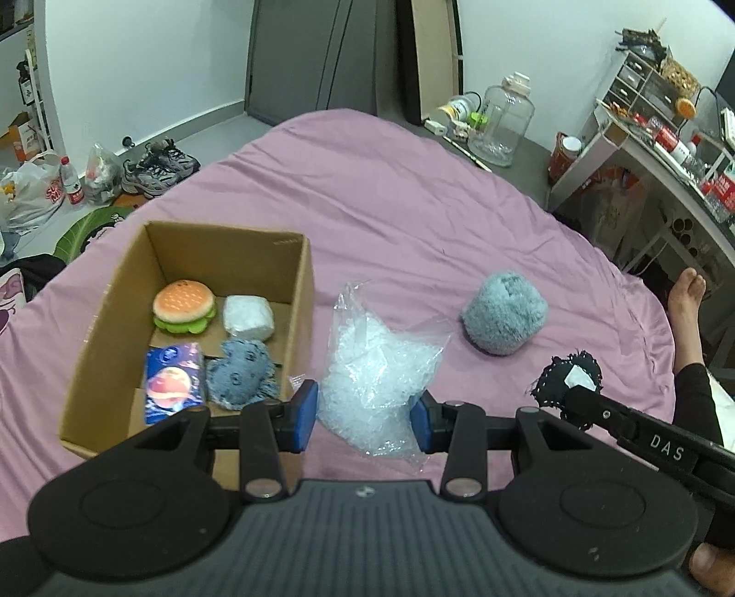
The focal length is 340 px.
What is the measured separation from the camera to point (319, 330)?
333 millimetres

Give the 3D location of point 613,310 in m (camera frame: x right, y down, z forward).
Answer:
(0.413, 0.006, 0.455)

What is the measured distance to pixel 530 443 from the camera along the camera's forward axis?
0.071 meters

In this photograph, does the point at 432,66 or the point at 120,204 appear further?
the point at 120,204

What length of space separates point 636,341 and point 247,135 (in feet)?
5.195

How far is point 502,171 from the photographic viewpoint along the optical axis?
0.687m

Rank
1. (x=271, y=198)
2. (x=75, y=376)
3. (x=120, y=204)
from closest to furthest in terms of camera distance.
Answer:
(x=75, y=376)
(x=271, y=198)
(x=120, y=204)

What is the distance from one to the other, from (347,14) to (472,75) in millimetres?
525

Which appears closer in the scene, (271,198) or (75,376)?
(75,376)

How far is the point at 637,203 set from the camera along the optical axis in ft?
2.199

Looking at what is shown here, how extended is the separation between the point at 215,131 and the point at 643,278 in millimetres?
1812

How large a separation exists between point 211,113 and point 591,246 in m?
1.578

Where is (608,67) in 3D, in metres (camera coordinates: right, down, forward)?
(0.698, -0.684, 0.596)

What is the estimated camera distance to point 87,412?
17.6 cm

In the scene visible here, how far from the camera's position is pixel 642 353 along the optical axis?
1.385 ft

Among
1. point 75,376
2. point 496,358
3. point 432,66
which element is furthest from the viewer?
point 432,66

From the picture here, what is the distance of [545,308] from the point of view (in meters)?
0.317

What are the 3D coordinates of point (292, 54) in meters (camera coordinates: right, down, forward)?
(-0.300, -1.067, 1.137)

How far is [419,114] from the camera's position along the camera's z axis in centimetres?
72.6

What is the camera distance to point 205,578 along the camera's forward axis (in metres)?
0.035

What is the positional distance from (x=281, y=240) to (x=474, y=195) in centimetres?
38.5

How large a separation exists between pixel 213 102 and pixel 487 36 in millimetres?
1196
